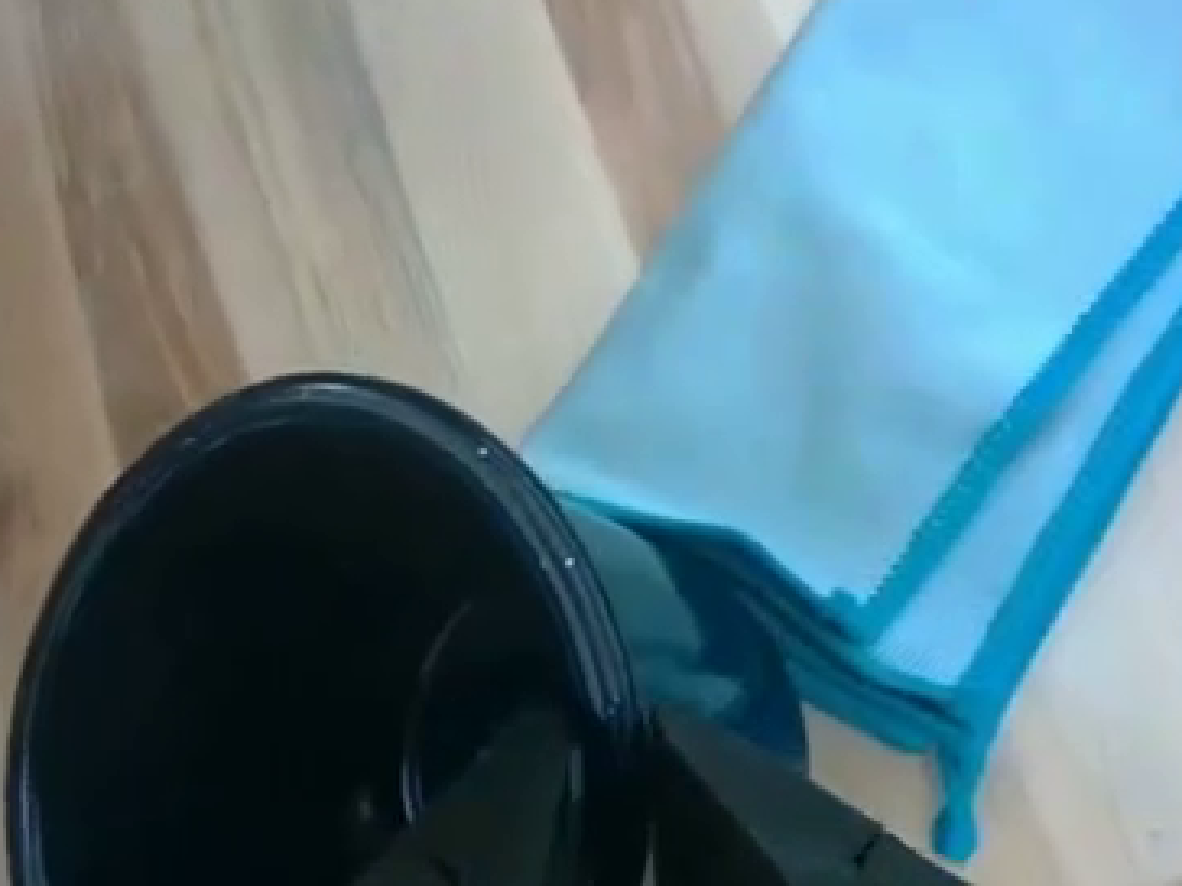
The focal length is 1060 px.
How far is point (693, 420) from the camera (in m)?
0.209
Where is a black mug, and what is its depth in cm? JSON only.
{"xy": [326, 598], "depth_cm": 16.4}
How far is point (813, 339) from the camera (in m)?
0.201
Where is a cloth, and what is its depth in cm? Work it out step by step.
Location: (862, 410)
Endpoints: (718, 159), (1170, 401)
Apparent span = sqrt((1170 - 718)^2 + (401 - 159)^2) = 513 px
Real span ≈ 9.7 cm
Depth = focal length * real span / apparent span = 1060 * 9.7 / 513 = 20.0 cm
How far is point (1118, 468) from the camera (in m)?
0.186
